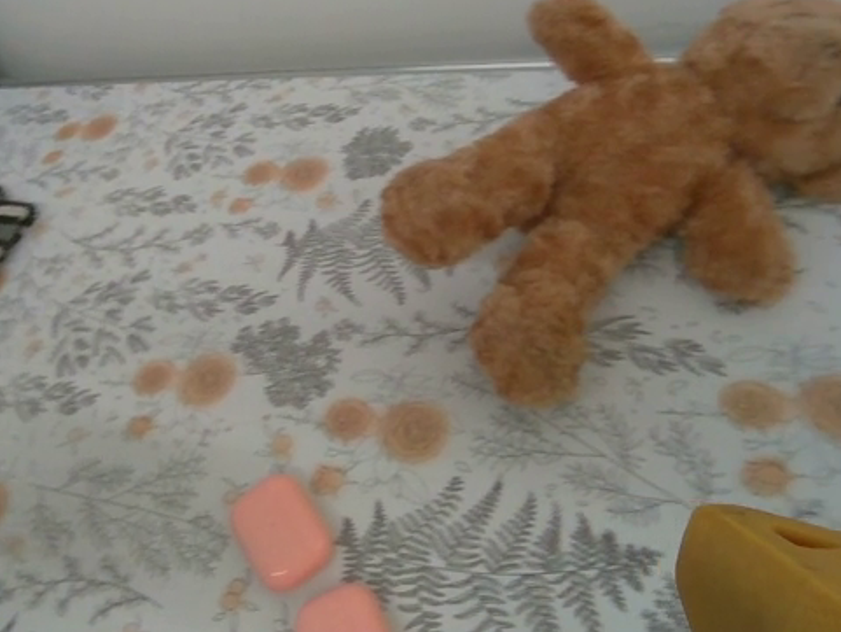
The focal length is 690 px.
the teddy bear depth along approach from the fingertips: 30.7 centimeters
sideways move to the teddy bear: right by 18.0 centimeters
